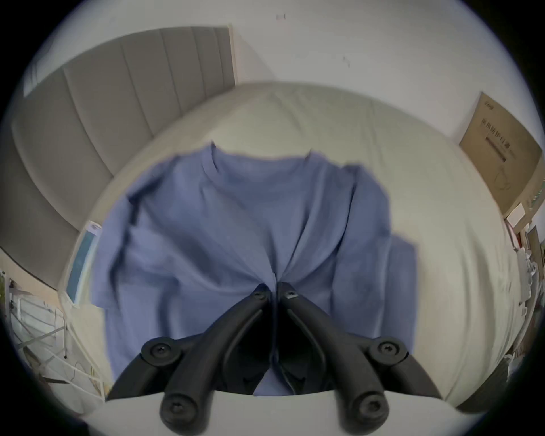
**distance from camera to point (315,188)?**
approx. 20.1 centimeters

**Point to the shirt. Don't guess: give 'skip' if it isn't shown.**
(236,222)

